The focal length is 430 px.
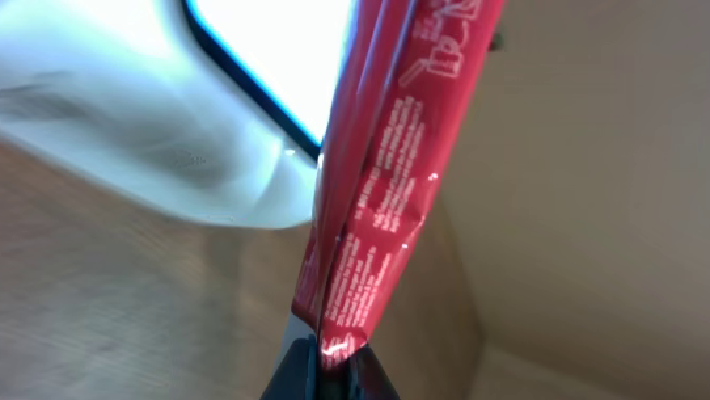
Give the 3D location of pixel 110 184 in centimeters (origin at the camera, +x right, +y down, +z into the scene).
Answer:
(-7.6, -0.5, 12.8)

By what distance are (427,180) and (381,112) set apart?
1.3cm

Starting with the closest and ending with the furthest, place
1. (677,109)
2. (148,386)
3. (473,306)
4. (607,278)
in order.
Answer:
(148,386)
(677,109)
(607,278)
(473,306)

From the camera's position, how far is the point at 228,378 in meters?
0.196

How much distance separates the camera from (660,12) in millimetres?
183

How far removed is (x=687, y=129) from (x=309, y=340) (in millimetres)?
234

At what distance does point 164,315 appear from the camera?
0.515 feet

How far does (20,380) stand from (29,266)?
0.113 feet

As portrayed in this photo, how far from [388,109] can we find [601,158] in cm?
25.1

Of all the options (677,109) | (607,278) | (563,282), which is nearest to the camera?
(677,109)

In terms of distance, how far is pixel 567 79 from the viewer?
0.756 ft

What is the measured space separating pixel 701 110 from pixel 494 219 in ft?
0.644

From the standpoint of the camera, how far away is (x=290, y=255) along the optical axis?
0.219 metres

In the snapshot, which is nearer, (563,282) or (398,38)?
(398,38)

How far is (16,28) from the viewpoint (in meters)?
0.089

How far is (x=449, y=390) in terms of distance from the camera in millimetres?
609

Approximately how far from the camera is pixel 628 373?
0.582 metres

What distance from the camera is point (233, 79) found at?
0.082m

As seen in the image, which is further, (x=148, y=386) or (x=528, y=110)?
(x=528, y=110)

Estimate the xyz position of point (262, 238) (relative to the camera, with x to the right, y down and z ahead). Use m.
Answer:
(-0.044, 0.018, 0.198)

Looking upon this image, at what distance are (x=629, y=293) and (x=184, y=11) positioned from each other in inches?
17.42

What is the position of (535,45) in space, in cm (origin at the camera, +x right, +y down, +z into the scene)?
(9.2, -7.9, 22.2)

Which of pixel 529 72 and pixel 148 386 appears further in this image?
pixel 529 72
